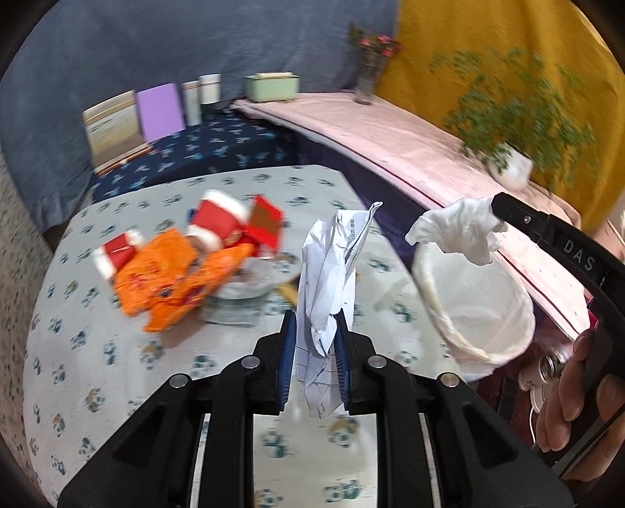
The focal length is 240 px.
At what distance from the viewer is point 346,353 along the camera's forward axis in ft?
0.275

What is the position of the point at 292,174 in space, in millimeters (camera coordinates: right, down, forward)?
(-44, -167, 488)

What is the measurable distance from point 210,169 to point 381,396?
714 mm

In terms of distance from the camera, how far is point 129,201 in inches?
15.69

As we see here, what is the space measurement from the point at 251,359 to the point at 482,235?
176mm

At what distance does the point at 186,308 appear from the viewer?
0.213 meters

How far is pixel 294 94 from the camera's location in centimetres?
81.3

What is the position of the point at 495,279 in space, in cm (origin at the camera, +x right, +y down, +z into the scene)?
(36.9, 5.1, 38.2)

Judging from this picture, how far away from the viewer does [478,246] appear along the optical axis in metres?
0.162

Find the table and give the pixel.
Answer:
(78, 332)

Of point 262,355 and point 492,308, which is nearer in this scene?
point 262,355

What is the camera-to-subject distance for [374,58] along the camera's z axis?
80.6 cm

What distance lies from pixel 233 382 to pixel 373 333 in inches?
9.14

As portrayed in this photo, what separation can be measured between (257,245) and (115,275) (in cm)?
21.4

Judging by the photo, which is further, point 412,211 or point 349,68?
point 349,68

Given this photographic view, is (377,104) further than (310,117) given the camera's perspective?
Yes

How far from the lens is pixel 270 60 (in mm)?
774

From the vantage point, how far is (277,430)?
18.7cm
